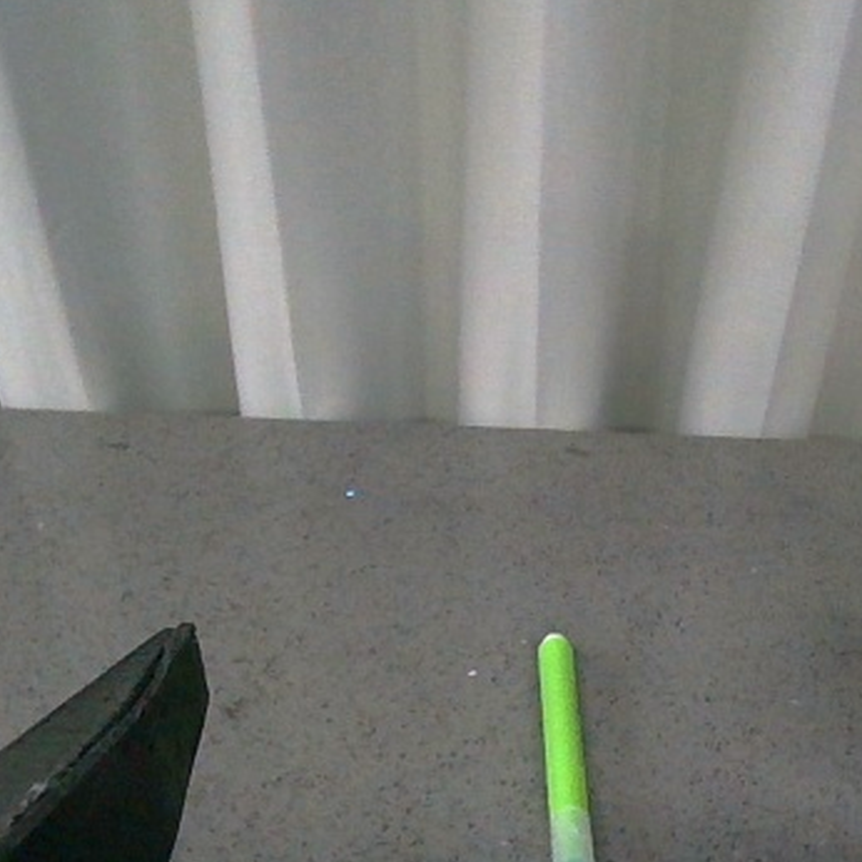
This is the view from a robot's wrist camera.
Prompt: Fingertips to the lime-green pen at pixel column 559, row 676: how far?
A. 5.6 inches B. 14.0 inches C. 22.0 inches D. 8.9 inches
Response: B.

